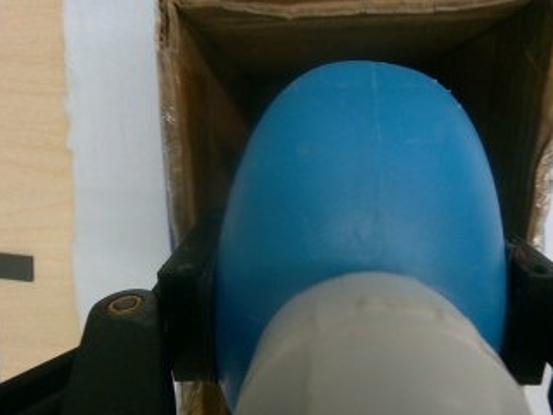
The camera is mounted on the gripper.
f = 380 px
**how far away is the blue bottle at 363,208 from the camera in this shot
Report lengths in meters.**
0.065 meters or so.

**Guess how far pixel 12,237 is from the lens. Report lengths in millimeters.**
Around 308 millimeters.

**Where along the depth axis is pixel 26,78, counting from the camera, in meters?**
It's 0.284 meters away.

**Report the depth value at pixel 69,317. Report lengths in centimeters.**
Pixel 69,317 sits about 31.5 centimeters away.

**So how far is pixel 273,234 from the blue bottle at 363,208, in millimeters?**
Best guess: 17 millimeters.

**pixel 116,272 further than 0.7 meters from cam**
No.

